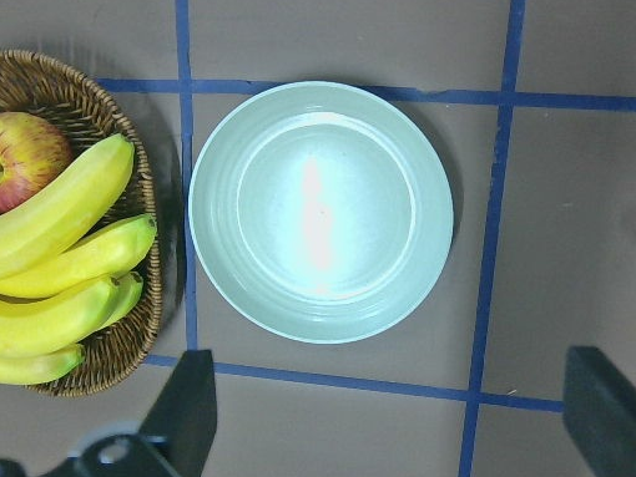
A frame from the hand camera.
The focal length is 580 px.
Question: Should the gripper move right or left so that it ends up closer to the basket at <10, 79>?
Answer: left

Question: From the camera's view, is my hand to the right of the plate at <321, 206>? Return a boolean.
Answer: true

Question: In the image, to move the plate at <321, 206> to the basket at <10, 79>, is the direction down or up?
Answer: up

Question: i'm wondering: would 50 cm forward leave the fingertips short of the basket at <10, 79>? Return a boolean.
Answer: false

